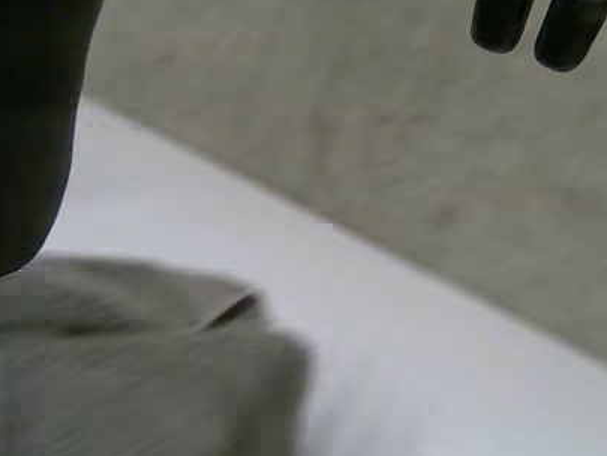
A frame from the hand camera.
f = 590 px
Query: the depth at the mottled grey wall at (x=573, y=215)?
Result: Approx. 63.8 cm
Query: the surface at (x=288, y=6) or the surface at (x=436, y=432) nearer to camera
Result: The surface at (x=436, y=432)
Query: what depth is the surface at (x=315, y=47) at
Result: Approx. 70.2 cm
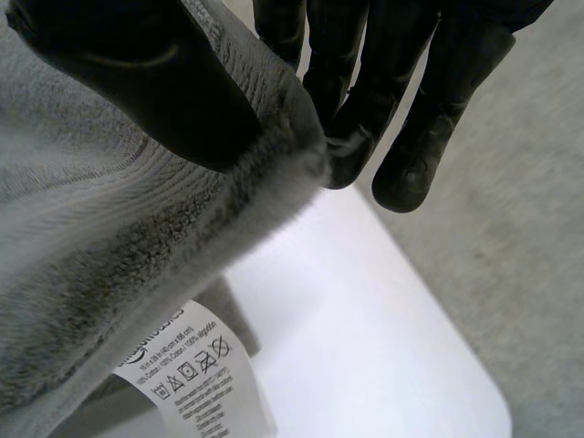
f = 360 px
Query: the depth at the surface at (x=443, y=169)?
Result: Approx. 61.1 cm
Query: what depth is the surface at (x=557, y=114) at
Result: Approx. 51.6 cm
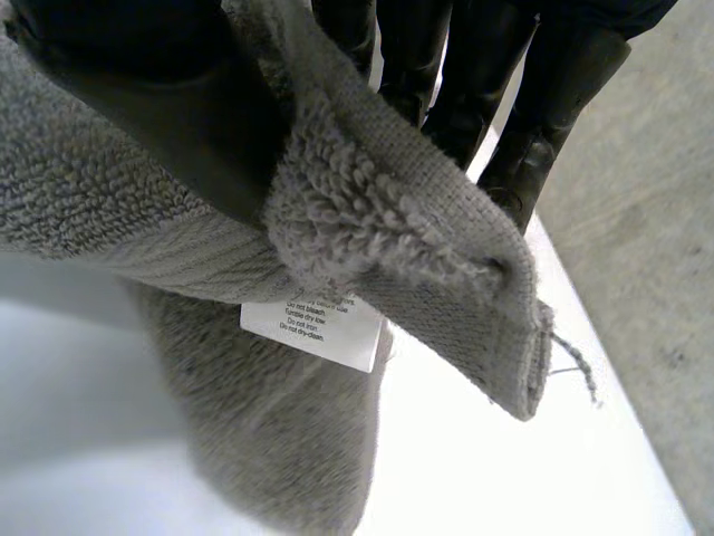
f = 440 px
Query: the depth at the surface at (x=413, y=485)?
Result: Approx. 28.9 cm
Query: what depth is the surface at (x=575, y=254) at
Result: Approx. 64.3 cm
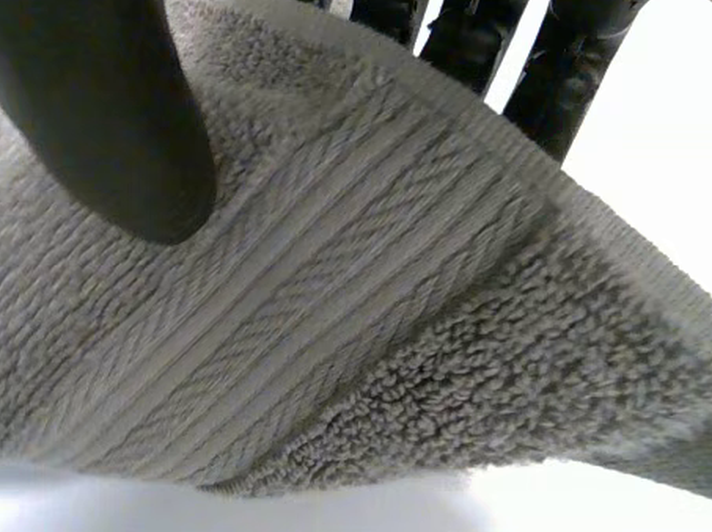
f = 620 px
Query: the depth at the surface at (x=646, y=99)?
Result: Approx. 47.4 cm
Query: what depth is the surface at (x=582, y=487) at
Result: Approx. 30.7 cm
